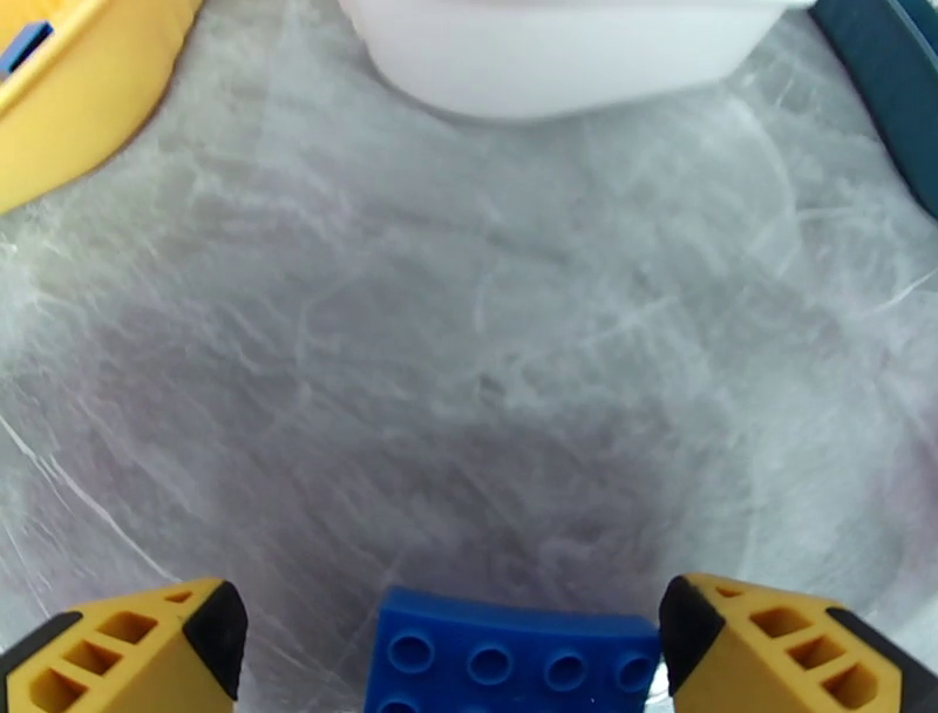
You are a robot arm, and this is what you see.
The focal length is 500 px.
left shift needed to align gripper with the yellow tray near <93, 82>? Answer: yes
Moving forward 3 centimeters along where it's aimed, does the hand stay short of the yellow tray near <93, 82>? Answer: yes
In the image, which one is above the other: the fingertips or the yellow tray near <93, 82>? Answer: the yellow tray near <93, 82>
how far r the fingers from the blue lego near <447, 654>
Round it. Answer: 1 centimeter
